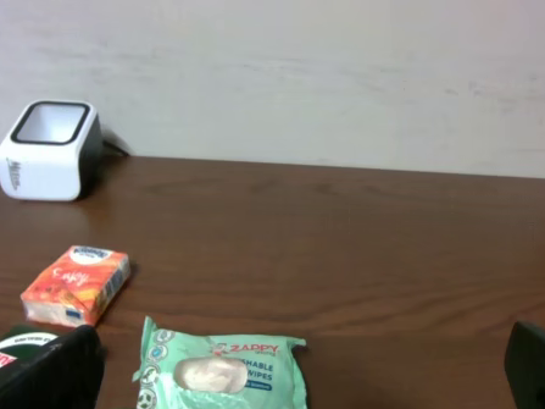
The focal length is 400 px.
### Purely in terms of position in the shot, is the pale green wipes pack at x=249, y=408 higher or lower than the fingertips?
lower

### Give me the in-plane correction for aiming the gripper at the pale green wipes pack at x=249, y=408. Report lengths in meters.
left 0.029 m, down 0.123 m

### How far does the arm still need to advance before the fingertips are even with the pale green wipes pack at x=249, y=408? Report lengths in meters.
~0.089 m

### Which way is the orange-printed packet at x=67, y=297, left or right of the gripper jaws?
left

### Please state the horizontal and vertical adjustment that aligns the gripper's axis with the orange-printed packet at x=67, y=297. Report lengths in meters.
left 0.176 m, down 0.107 m

